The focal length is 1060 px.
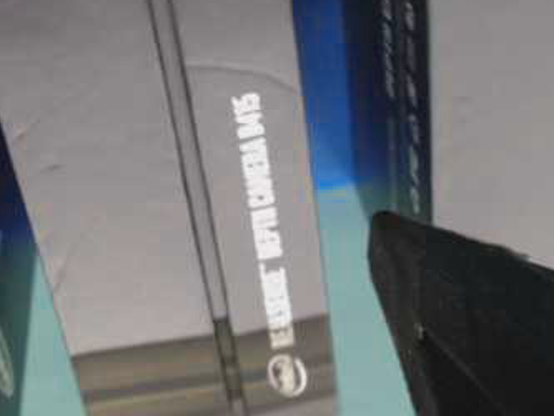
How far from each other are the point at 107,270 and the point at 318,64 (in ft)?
0.355

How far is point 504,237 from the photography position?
21.8 centimetres

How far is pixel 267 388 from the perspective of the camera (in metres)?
0.230

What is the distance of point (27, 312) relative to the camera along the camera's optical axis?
27.6cm

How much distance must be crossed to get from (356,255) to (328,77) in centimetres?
5.0

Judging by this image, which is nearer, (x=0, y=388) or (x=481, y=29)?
(x=481, y=29)

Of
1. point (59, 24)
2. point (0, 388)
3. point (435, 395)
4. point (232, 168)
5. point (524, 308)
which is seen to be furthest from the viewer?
point (0, 388)

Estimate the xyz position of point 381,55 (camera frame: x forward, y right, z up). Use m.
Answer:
(0.236, 0.023, 0.033)

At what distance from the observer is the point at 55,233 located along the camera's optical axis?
20.2 centimetres

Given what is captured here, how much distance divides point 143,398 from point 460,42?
99 mm

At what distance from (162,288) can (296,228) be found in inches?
1.17

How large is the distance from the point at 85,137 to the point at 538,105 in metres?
0.084

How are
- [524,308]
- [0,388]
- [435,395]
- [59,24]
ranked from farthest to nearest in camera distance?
[0,388] → [59,24] → [435,395] → [524,308]

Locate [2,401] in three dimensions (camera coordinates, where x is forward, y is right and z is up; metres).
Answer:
(0.233, -0.061, -0.043)

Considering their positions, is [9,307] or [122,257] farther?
[9,307]

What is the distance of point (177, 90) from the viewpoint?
190 millimetres

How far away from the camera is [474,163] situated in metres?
0.207

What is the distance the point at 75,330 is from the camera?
0.215m

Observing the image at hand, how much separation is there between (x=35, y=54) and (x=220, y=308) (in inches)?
2.68

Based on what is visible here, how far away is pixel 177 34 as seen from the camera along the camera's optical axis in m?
0.184

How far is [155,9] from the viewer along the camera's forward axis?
18.1 cm

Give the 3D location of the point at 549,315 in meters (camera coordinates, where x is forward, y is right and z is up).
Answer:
(0.118, 0.029, -0.012)
